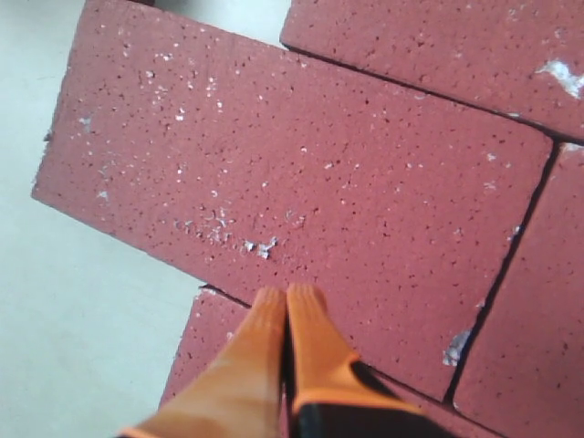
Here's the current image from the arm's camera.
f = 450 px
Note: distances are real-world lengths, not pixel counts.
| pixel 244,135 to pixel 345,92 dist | 5.2 centimetres |
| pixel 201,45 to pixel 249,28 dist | 5.2 centimetres |
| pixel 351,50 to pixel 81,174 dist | 15.7 centimetres |
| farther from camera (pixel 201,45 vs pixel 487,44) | pixel 201,45 |
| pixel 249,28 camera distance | 26.3 centimetres |
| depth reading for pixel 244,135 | 21.5 centimetres |
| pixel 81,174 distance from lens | 24.6 centimetres |
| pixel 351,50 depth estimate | 19.8 centimetres |
